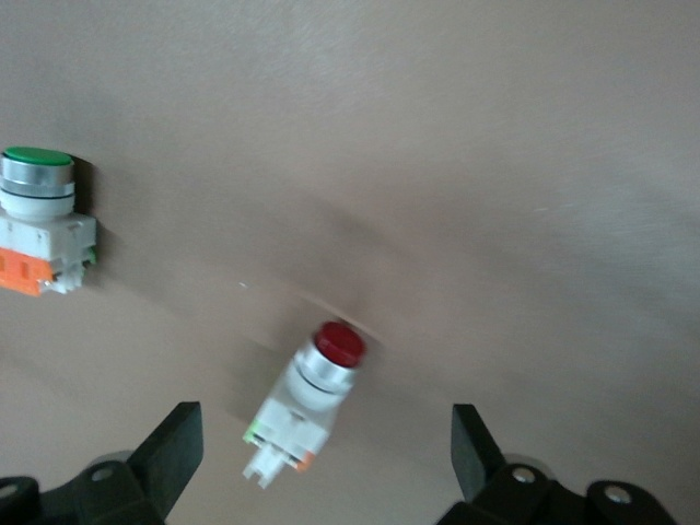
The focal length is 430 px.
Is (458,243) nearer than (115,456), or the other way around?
(458,243)

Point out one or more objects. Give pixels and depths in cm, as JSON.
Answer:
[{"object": "red button", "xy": [311, 394], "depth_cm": 18.7}, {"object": "green cap", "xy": [38, 156], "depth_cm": 18.4}]

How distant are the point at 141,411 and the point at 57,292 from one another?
0.081m

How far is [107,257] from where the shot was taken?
8.46 inches

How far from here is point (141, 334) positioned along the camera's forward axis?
0.744 ft

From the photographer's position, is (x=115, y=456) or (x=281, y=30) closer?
(x=281, y=30)

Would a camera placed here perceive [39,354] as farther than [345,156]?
Yes

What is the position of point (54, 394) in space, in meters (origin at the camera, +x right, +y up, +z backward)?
(-0.178, -0.075, -0.250)

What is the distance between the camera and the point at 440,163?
0.178m

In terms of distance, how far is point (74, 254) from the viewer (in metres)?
0.201

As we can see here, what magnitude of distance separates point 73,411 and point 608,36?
328mm

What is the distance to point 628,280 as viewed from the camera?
183 mm

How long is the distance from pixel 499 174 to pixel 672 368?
0.121 meters

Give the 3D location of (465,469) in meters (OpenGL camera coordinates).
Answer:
(0.035, -0.063, -0.132)

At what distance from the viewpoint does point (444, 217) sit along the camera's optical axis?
0.185 meters

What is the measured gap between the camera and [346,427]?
8.96 inches

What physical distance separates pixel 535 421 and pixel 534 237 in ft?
0.312

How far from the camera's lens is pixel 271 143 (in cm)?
18.5
